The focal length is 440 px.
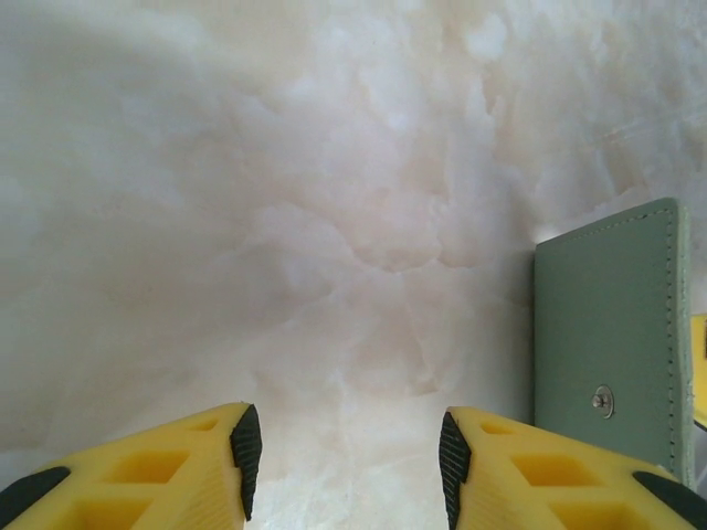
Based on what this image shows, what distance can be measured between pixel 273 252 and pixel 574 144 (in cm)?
15.6

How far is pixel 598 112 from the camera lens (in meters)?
0.208

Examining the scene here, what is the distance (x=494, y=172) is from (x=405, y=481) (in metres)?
0.116

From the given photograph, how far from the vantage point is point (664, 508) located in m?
0.055

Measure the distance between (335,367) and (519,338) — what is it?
0.273 ft

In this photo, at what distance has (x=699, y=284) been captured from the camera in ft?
0.843

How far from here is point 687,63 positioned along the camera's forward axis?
0.860 feet

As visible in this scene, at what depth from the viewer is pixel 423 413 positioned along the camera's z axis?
14.4cm

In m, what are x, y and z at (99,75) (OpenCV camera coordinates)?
(-0.057, -0.045, 0.100)

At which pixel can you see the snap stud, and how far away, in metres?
(602, 401), 0.134 metres

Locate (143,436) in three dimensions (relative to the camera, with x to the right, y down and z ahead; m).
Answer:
(-0.035, 0.029, 0.074)

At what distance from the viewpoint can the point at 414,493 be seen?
14.1 cm

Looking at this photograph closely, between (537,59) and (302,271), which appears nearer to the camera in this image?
(302,271)

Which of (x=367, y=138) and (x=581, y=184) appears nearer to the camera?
(x=367, y=138)

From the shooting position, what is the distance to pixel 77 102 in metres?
0.097

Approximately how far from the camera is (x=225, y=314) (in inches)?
4.41

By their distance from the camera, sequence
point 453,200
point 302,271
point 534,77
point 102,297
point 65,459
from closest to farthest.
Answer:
1. point 65,459
2. point 102,297
3. point 302,271
4. point 453,200
5. point 534,77

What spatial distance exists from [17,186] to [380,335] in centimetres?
10.0
